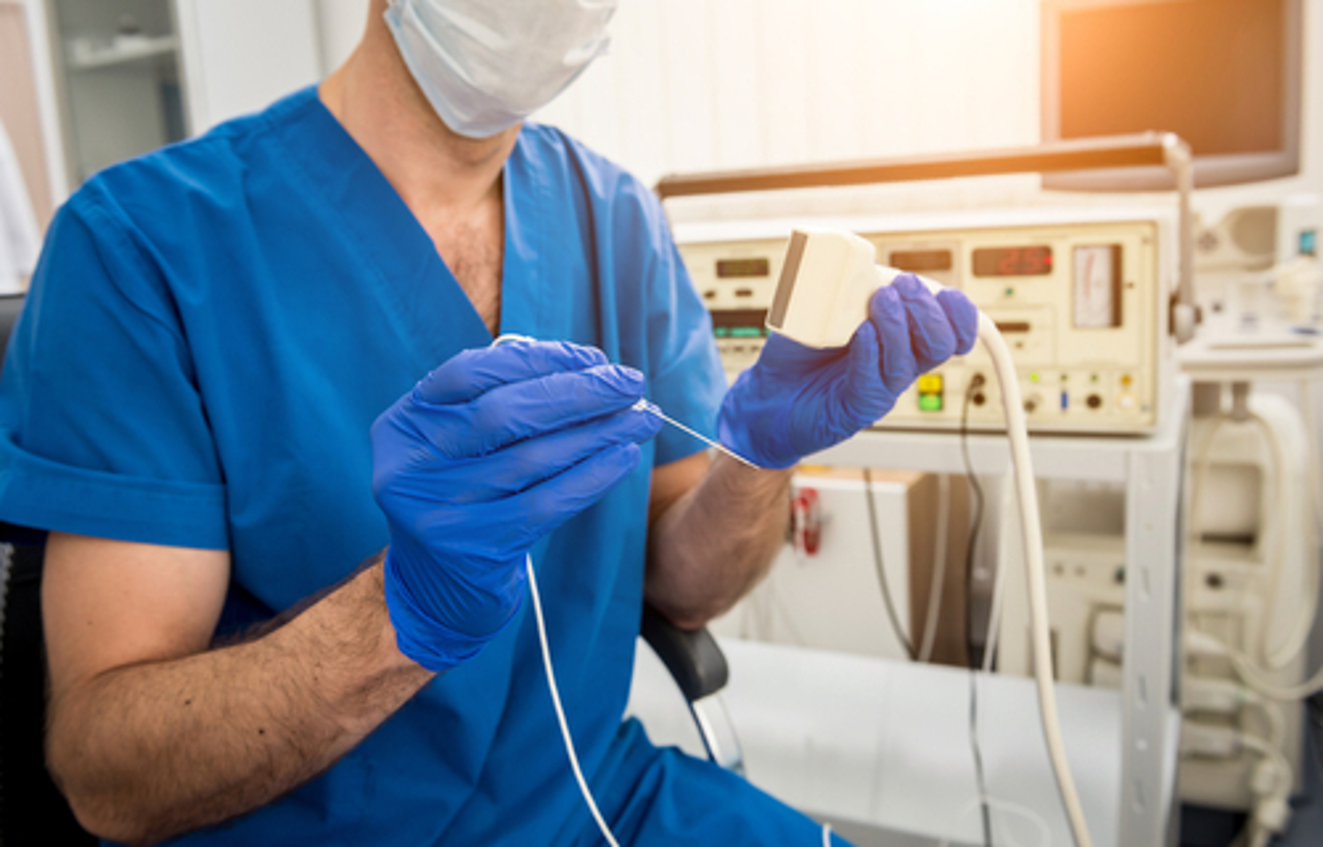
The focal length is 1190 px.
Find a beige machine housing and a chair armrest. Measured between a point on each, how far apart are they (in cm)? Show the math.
Beige machine housing: at (1014, 279), depth ≈ 101.9 cm
Chair armrest: at (686, 655), depth ≈ 86.4 cm
Difference in the image plane ≈ 40.7 cm
Depth difference = 101.9 − 86.4 = 15.5 cm
Distance = √(difference in the image plane² + depth difference²) = √(40.7² + 15.5²) = 43.6 cm
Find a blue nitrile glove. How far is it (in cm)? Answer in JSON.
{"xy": [493, 483], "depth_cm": 60.2}
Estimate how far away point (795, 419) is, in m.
0.736
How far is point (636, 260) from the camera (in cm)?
88.5
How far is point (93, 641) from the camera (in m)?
0.661
